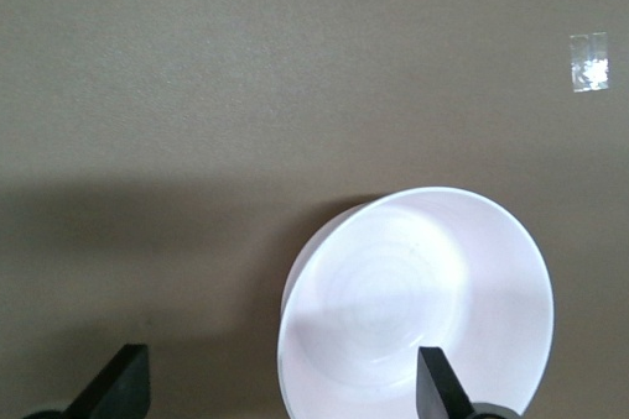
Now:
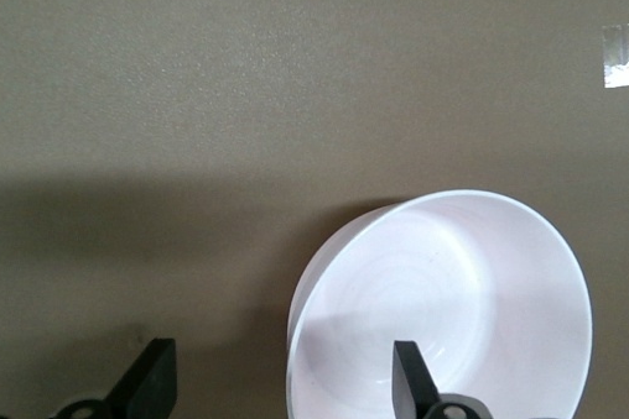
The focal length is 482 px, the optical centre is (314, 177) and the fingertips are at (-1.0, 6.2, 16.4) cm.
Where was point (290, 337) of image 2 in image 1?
[280, 322]
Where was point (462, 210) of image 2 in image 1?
[439, 206]
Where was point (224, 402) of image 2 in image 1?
[226, 379]
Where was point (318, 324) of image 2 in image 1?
[309, 308]
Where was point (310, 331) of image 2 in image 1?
[301, 315]
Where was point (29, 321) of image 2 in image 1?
[49, 309]
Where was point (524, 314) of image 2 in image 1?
[496, 303]
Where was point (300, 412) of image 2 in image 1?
[293, 391]
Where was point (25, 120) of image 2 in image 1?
[47, 127]
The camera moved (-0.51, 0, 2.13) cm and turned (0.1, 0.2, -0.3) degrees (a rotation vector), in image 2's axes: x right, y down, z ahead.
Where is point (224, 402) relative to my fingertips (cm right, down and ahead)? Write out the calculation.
Match in image 1: (226, 379)
Lens distortion: small
Without the rotation = (226, 379) rotated by (-0.1, -0.2, 0.3) degrees = (223, 380)
Disparity in y = 380 - 402 = -22 px
Pixels from centre = 380 - 177 = 203 px
Depth = (focal length * move down - pixels from centre * move ahead) / disparity = (482 * 0 - 203 * 2.13) / (-22) = (0 - 432.39) / (-22) = -432.39 / (-22) = 19.7 cm
Right of the camera ~ -3.7 cm
Down from the camera ~ 9.3 cm
From the fingertips = (right, down, depth) - fingertips = (-3.7, 9.3, 19.7) - (-1.0, 6.2, 16.4) = (-2.7, 3.1, 3.3) cm
Would closing now pinch that exact spot? no
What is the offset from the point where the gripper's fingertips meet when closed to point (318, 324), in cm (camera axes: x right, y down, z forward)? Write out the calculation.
Match in image 1: (309, 308)
Lens distortion: small
Without the rotation = (309, 308) rotated by (-0.1, -0.2, 0.3) degrees = (307, 309)
Disparity in y = 309 - 324 = -15 px
Pixels from centre = 309 - 177 = 132 px
Depth = (focal length * move down - pixels from centre * move ahead) / disparity = (482 * 0 - 132 * 2.13) / (-15) = (0 - 281.16) / (-15) = -281.16 / (-15) = 18.7 cm
Right of the camera = (x - centre x) * depth / focal length = (318 - 314) * 18.7 / 482 = 0.2 cm
Down from the camera = (y - centre y) * depth / focal length = (324 - 177) * 18.7 / 482 = 5.7 cm
From the fingertips = (right, down, depth) - fingertips = (0.2, 5.7, 18.7) - (-1.0, 6.2, 16.4) = (1.2, -0.5, 2.3) cm
Would closing now pinch that exact spot? no
